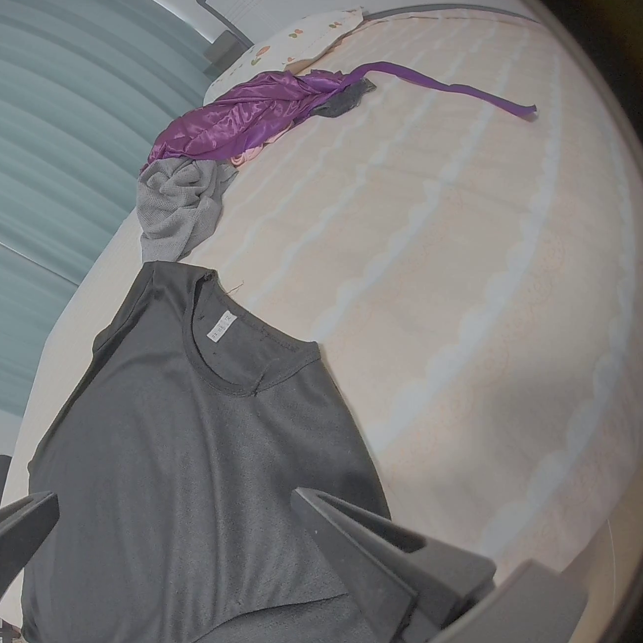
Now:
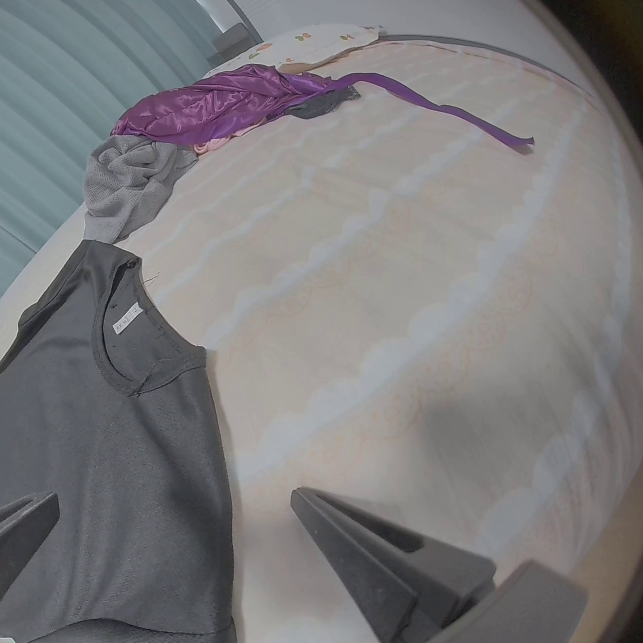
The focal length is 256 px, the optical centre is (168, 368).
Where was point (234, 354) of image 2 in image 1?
[348, 340]
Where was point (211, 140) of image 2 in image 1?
[246, 150]
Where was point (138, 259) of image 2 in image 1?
[214, 272]
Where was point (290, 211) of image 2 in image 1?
[357, 208]
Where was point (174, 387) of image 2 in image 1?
[295, 381]
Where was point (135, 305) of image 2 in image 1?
[227, 314]
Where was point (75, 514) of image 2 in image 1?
[211, 516]
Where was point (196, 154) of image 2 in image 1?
[234, 166]
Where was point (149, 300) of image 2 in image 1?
[241, 307]
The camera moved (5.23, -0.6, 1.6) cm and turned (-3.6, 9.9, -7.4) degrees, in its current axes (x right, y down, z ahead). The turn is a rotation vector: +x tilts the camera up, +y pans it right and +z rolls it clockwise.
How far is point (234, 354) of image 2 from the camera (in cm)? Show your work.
Same point in image 1: (348, 340)
Lens distortion: too large to triangulate
Estimated depth ≈ 14.1 cm
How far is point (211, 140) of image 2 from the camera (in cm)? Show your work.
Same point in image 1: (246, 150)
Lens distortion: too large to triangulate
Estimated depth ≈ 33.1 cm
